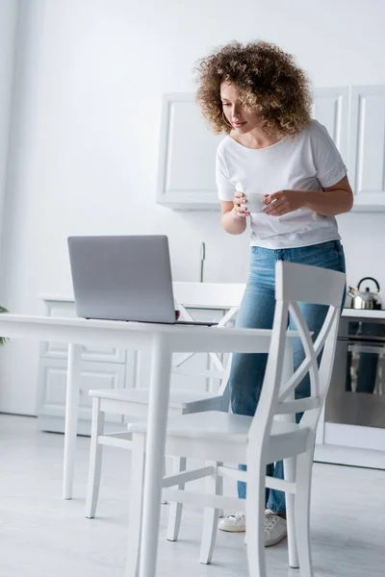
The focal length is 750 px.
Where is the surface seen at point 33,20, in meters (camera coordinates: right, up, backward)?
(-1.07, 1.80, -5.05)

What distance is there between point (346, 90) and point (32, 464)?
2449 millimetres

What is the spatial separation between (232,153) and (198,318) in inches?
63.0

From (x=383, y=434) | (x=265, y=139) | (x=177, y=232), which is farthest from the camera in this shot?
(x=177, y=232)

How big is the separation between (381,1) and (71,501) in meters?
3.33

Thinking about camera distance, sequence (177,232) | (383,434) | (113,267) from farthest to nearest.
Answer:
(177,232) → (383,434) → (113,267)

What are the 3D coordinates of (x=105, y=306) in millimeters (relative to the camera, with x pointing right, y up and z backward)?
(-189, -39, -1635)

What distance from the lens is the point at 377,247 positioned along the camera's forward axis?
426 centimetres

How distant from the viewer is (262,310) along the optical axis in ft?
7.41

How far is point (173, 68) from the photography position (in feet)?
15.6

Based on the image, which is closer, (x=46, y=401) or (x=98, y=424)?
(x=98, y=424)

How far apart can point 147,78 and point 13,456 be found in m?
2.58

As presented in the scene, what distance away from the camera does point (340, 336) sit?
3.73 m

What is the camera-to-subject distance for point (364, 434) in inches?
144

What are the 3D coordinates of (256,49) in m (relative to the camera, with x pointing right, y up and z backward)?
(0.19, 0.72, -2.28)

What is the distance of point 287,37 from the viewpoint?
14.8 ft

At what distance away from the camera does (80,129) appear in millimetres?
4934

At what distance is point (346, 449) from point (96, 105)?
270 cm

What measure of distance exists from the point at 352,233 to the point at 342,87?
2.69ft

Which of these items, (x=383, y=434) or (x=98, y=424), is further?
(x=383, y=434)

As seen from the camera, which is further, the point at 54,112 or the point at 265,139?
the point at 54,112

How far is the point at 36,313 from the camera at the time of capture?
4883mm

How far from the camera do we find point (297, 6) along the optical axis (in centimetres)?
452
